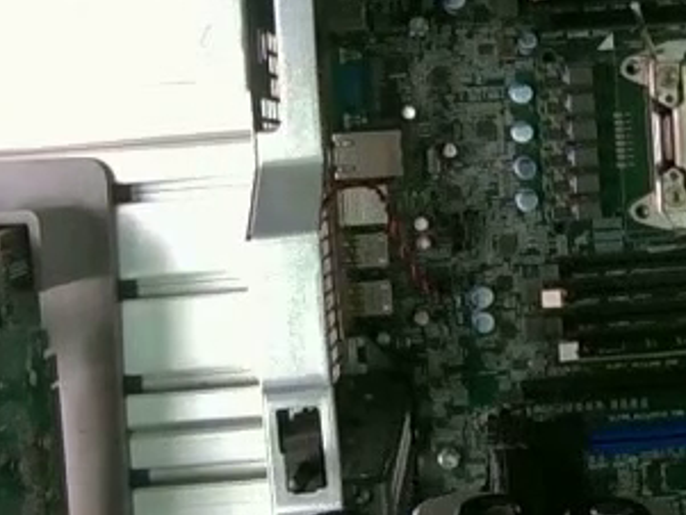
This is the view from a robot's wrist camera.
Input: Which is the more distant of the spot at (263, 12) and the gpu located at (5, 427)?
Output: gpu located at (5, 427)
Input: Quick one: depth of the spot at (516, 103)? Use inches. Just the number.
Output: 13
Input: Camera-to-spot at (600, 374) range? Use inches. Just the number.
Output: 14
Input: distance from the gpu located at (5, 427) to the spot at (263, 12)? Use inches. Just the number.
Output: 7
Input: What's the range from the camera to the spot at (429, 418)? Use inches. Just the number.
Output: 14
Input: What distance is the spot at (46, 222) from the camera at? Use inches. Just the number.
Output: 14
